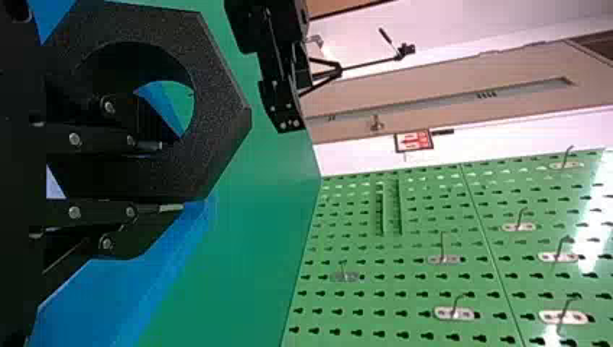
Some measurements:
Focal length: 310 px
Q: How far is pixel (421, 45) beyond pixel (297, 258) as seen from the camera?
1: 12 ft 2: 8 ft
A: 2
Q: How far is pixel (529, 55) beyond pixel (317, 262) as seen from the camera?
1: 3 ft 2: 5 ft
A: 2
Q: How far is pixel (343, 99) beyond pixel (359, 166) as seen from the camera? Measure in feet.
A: 3 ft.
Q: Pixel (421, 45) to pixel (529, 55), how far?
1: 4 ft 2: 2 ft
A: 1
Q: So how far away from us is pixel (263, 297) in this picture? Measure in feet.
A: 2 ft.
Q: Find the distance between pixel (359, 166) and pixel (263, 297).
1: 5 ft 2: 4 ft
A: 2
